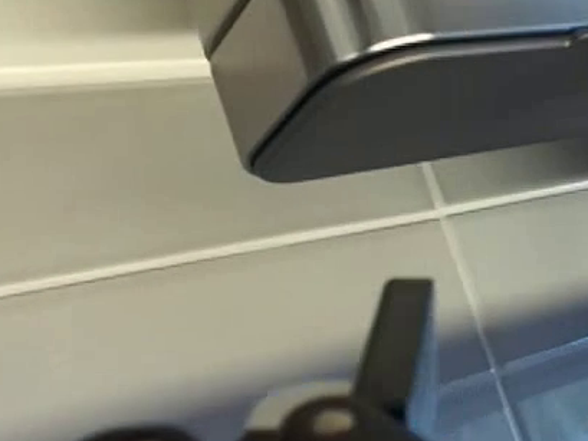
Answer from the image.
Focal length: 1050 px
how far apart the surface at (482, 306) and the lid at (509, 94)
Roughly 23.0 cm.
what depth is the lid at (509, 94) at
Approximately 43.3 cm.
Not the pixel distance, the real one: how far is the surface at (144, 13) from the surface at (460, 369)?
About 26.6 cm, straight-line.
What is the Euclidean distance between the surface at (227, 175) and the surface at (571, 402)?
I'd say 25.6 cm.
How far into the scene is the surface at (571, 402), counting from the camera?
Roughly 64.6 cm.
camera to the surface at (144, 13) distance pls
It's 59.3 cm away.
